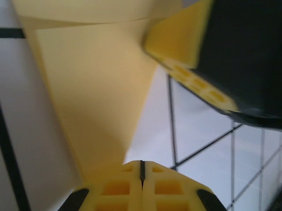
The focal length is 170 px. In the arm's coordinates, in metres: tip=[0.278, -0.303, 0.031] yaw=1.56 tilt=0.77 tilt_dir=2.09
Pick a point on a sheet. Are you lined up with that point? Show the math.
Sheet: pixel (88, 97)
Going straight down, the gripper lands at: (122, 159)
Error right in the image ≈ -0.021 m
Error up in the image ≈ 0.039 m
Image right, in the arm's axes = (cos(yaw), sin(yaw)) = (cos(1.56), sin(1.56)) = (0.011, 1.000)
Image up, in the arm's axes = (-sin(yaw), cos(yaw)) = (-1.000, 0.011)
Move = error right × image right + error up × image up = -0.021 × (0.011, 1.000) + 0.039 × (-1.000, 0.011) = (-0.039, -0.021) m
Goal = tip + move = (0.278, -0.303) + (-0.039, -0.021) = (0.239, -0.324) m
Length of the move = √((-0.039)² + (-0.021)²) = 0.044 m
Lined up (within 0.02 m)? 0.044 ≥ 0.02, so no
